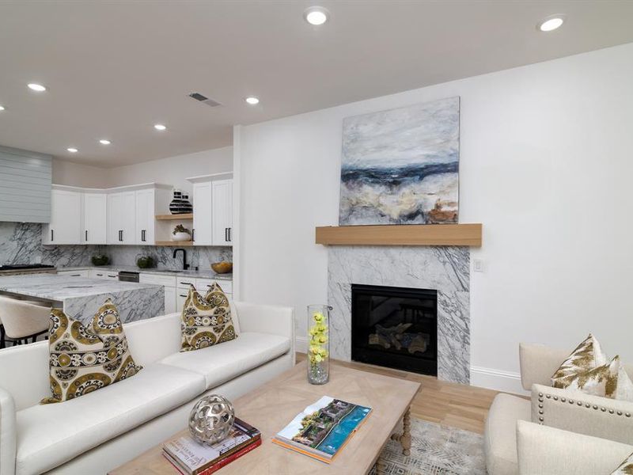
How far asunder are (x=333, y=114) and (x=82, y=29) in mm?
2331

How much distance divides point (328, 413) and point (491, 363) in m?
2.03

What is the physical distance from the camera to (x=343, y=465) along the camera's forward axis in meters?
1.37

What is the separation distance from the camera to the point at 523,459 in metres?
1.03

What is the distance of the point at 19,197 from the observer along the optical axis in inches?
220

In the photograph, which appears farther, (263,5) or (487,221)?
(487,221)

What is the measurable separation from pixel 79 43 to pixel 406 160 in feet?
9.46

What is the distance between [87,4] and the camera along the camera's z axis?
220 cm

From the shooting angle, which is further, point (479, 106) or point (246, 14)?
point (479, 106)

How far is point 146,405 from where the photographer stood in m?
1.88

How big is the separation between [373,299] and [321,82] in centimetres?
227

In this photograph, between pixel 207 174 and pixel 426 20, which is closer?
pixel 426 20

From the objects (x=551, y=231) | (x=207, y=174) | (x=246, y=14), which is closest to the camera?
(x=246, y=14)

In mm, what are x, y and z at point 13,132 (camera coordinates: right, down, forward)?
(-4129, -1433, 4794)

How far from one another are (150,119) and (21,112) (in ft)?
4.49

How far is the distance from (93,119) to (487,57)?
4429 millimetres

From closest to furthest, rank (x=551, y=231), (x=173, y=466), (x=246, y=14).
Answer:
(x=173, y=466), (x=246, y=14), (x=551, y=231)

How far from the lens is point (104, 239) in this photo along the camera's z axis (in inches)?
259

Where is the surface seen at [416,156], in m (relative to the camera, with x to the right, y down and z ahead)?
(0.99, -0.80, 3.36)

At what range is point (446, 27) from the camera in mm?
2411

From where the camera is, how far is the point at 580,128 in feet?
9.03

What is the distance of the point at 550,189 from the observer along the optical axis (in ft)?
9.35

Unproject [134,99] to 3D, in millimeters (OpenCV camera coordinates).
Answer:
(-1922, -1466, 3691)
